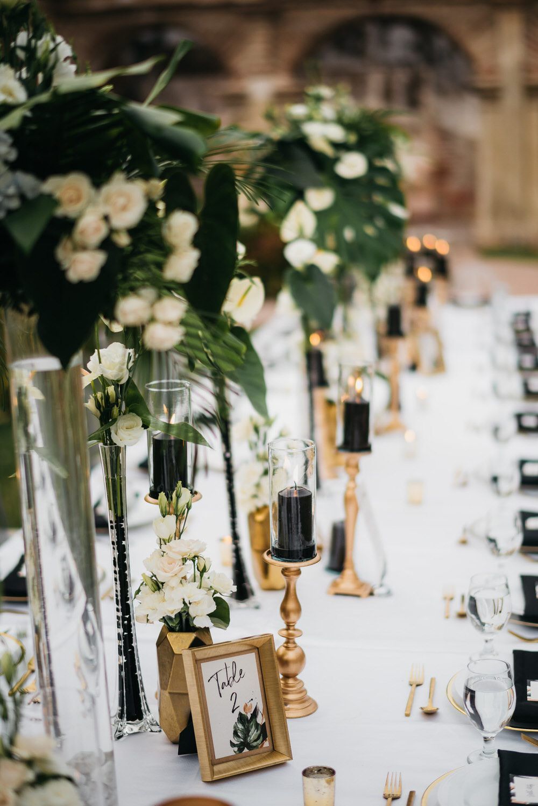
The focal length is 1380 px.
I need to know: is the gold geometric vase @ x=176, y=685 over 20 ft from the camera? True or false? false
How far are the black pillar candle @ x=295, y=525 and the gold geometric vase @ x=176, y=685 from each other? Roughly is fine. 1 ft
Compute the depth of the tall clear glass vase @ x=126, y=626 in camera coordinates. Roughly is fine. 8 ft
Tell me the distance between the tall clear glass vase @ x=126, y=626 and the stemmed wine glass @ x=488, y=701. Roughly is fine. 2 ft
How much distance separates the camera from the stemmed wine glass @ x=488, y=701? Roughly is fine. 7 ft
